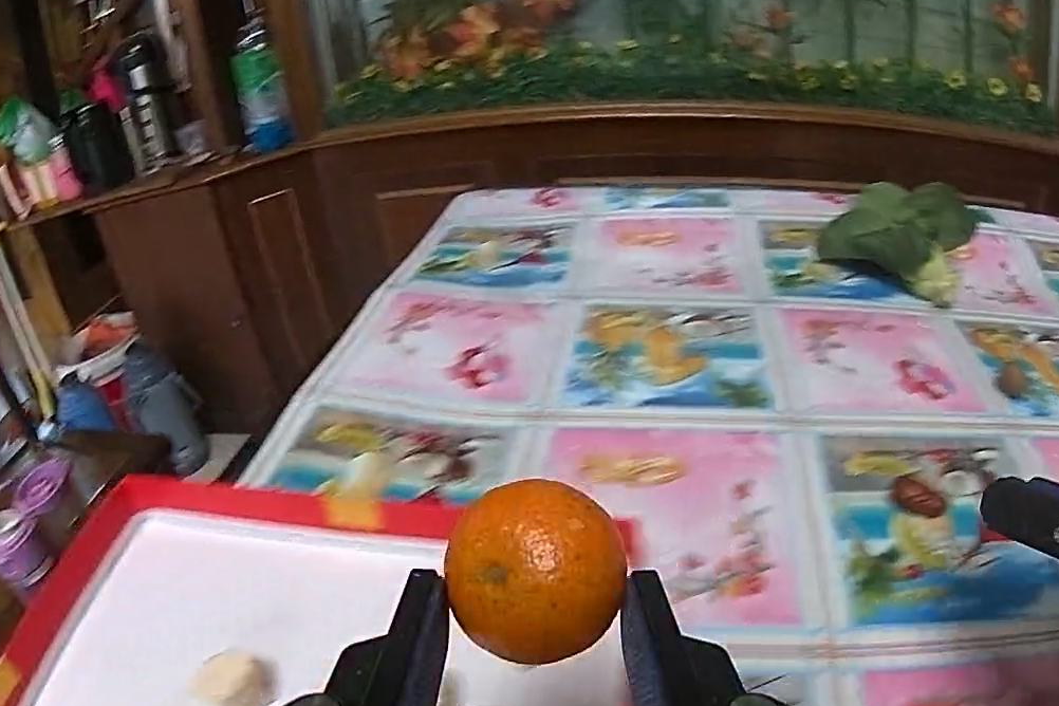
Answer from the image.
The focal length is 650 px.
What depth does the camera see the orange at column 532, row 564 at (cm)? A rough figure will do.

approx. 11cm

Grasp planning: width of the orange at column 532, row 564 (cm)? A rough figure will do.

approx. 3cm

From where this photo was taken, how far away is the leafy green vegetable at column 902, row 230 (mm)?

approx. 424mm

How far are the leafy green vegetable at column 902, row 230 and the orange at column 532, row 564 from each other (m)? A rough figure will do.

approx. 0.46m

